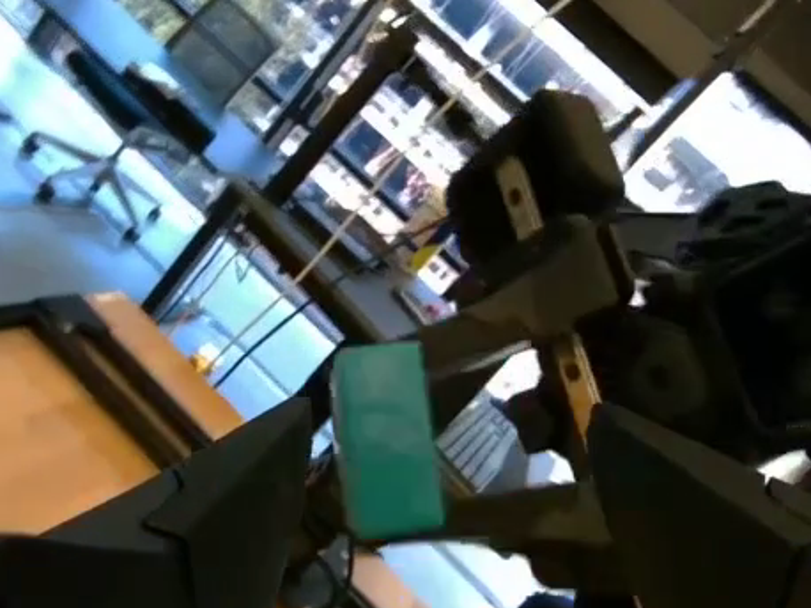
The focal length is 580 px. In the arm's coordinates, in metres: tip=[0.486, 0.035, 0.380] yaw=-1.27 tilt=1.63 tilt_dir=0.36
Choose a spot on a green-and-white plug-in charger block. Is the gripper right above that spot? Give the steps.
Green-and-white plug-in charger block: at (383, 417)
Spot straight below the gripper: (434, 438)
Error right in the picture ≈ -0.010 m
Error up in the picture ≈ 0.000 m
Picture right, in the arm's axes = (cos(yaw), sin(yaw)) = (cos(-1.27), sin(-1.27)) = (0.296, -0.955)
Picture up, in the arm's axes = (-sin(yaw), cos(yaw)) = (0.955, 0.296)
Move = error right * picture right + error up * picture up = -0.010 * (0.296, -0.955) + 0.000 * (0.955, 0.296) = (-0.003, 0.010) m
Target = tip + move = (0.486, 0.035) + (-0.003, 0.010) = (0.483, 0.045) m
Distance to move = sqrt((-0.003)^2 + 0.010^2) = 0.010 m
Lined up (within 0.02 m)? 0.010 < 0.02, so yes
